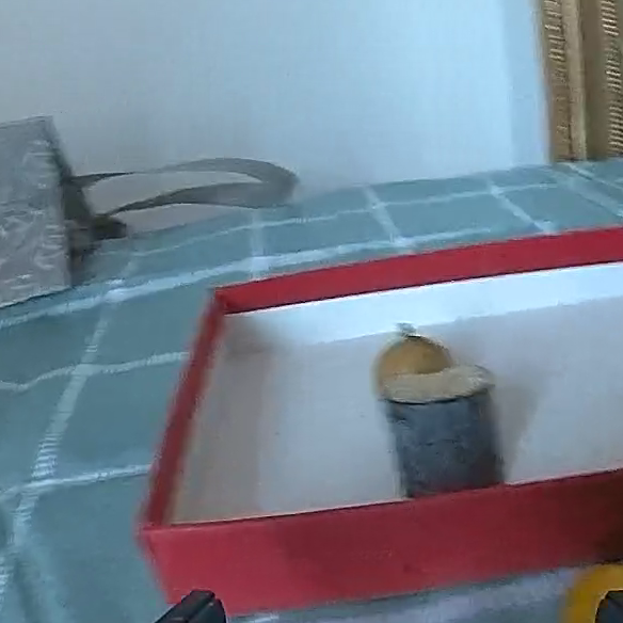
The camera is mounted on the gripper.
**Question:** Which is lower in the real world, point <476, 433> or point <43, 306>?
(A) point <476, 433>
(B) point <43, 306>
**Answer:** B

